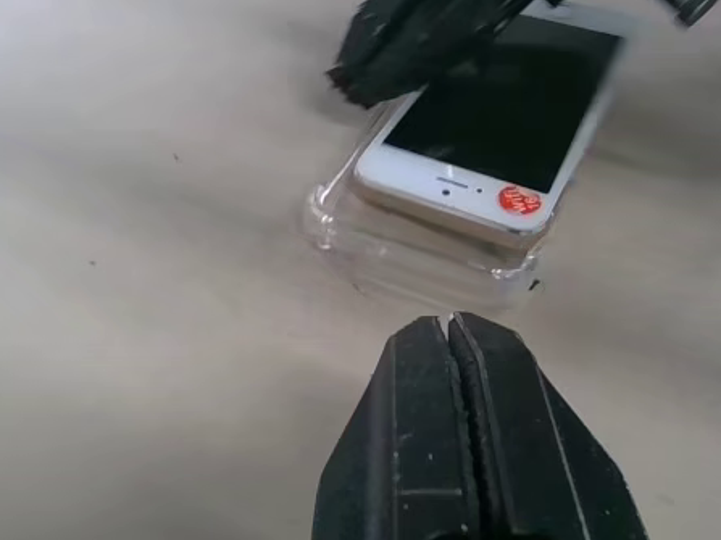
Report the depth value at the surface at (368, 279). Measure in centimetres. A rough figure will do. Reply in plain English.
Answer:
The z-distance from the camera to the surface at (368, 279) is 15 centimetres.
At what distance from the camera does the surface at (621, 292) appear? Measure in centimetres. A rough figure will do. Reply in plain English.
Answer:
In camera coordinates, the surface at (621, 292) has a depth of 15 centimetres.
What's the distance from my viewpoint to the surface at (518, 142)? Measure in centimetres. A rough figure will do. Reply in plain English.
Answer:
The range from the camera to the surface at (518, 142) is 18 centimetres.
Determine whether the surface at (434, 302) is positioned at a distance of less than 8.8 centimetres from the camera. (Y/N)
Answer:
N
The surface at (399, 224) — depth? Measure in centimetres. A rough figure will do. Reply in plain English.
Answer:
The surface at (399, 224) sits 16 centimetres from the camera.
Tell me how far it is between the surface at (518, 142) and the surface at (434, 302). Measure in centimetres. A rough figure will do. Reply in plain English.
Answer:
Going straight from the surface at (518, 142) to the surface at (434, 302) covers 6 centimetres.
